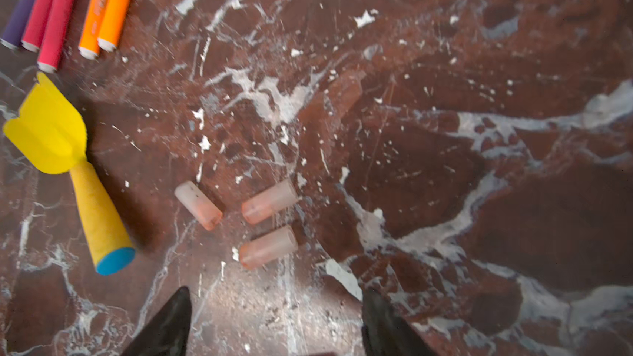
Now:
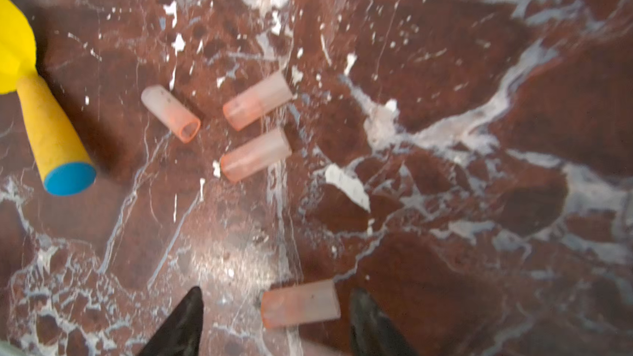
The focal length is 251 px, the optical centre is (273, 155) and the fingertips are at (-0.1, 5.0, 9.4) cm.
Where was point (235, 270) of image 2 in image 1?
[251, 345]
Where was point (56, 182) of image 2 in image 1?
[105, 266]
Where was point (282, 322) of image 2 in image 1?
out of view
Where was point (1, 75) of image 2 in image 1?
[56, 157]
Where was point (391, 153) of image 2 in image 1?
[379, 254]
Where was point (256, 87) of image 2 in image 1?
[268, 192]
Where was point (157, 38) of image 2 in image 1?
[187, 137]
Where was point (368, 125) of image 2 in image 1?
[360, 228]
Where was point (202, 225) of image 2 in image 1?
[223, 302]
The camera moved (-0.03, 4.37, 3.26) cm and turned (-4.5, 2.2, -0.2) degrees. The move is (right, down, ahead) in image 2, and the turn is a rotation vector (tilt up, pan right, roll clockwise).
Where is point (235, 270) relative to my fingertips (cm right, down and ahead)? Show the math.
Same point in image 1: (251, 345)
Lens distortion: small, but non-square pixels can throw off triangulation
Depth: about 14.0 cm
Right of the camera: about -2.1 cm
Down from the camera: about 6.0 cm
From the fingertips = (right, down, depth) - fingertips = (-2.1, 6.0, 14.0) - (-0.1, 5.0, 9.4) = (-2.0, 1.0, 4.6) cm
Would closing now pinch that exact spot? no
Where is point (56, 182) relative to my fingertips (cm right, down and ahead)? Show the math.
Same point in image 1: (105, 266)
Lens distortion: small, but non-square pixels can throw off triangulation
Depth: about 14.3 cm
Right of the camera = (x - centre x) * depth / focal length = (56 - 273) * 14.3 / 251 = -12.4 cm
Down from the camera = (y - centre y) * depth / focal length = (182 - 155) * 14.3 / 251 = 1.5 cm
From the fingertips = (right, down, depth) - fingertips = (-12.4, 1.5, 14.3) - (-0.1, 5.0, 9.4) = (-12.3, -3.5, 4.9) cm
Would closing now pinch that exact spot? no
